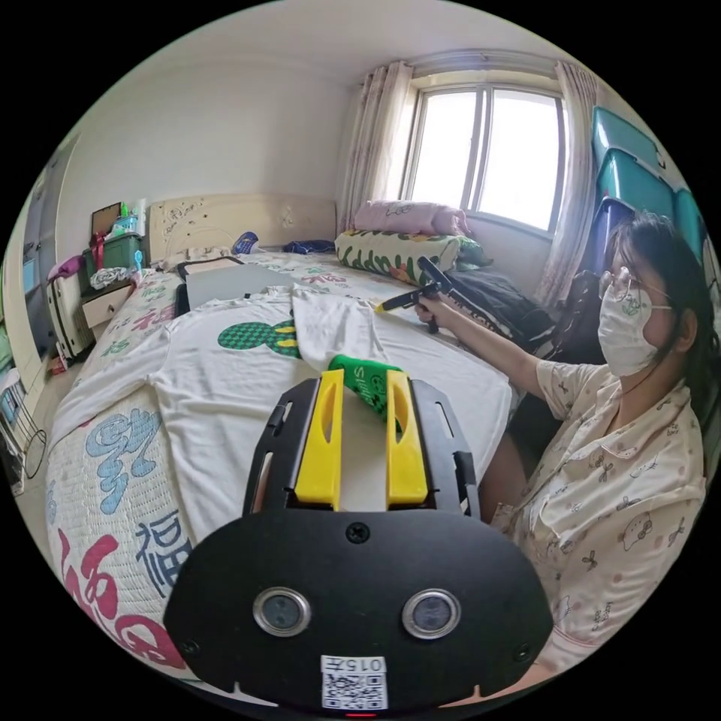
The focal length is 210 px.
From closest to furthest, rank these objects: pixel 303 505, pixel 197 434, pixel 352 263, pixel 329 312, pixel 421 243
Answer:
pixel 303 505, pixel 197 434, pixel 329 312, pixel 421 243, pixel 352 263

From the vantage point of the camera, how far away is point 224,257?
158.9 cm

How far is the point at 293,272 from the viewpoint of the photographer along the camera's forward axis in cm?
124.1

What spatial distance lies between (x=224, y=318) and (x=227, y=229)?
2173mm

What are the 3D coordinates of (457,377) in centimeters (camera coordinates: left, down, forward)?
(-21.6, 2.2, 46.9)

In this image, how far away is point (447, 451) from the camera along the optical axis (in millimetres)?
75

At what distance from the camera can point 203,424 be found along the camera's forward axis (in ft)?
0.883

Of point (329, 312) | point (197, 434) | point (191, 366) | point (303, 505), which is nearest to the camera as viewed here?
point (303, 505)

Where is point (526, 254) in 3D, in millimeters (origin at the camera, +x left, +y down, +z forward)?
(-1281, -900, 1229)

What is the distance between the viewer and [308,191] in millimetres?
2157

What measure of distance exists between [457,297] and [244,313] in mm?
808

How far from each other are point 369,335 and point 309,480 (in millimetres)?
521

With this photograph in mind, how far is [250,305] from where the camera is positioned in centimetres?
65.4

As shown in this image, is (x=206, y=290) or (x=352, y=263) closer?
(x=206, y=290)

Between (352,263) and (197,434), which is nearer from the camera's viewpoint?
(197,434)

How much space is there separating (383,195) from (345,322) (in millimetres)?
2137

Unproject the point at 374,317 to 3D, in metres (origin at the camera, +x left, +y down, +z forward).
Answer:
(-0.030, -0.167, 0.685)

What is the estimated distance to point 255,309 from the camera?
62.8 cm

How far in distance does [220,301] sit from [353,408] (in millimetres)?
664

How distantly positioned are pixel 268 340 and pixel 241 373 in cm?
13.5

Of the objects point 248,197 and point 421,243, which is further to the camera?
point 248,197

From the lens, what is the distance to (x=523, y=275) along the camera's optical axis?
1298mm

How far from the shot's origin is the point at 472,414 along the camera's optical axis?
14.73 inches
